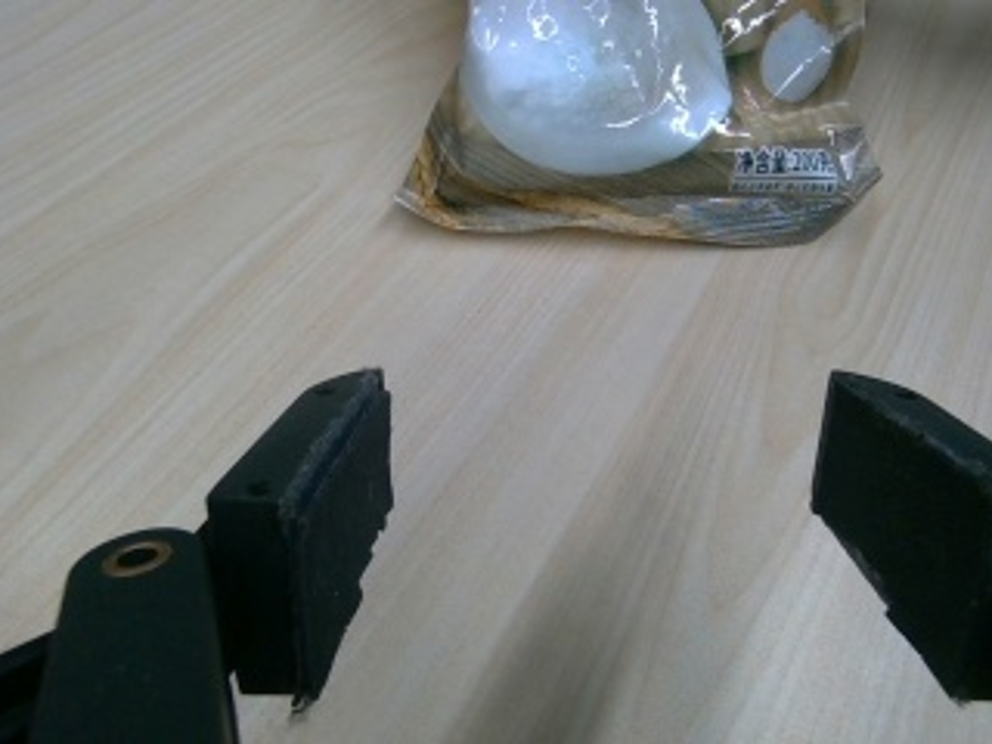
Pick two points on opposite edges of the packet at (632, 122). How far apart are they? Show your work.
Real size ≈ 13.8 cm
Edge pixels: (429, 122), (860, 122)
Apparent size = 860 − 429 = 431 px
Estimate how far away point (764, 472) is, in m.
0.171
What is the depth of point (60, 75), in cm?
23.8
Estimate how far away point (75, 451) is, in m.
0.163
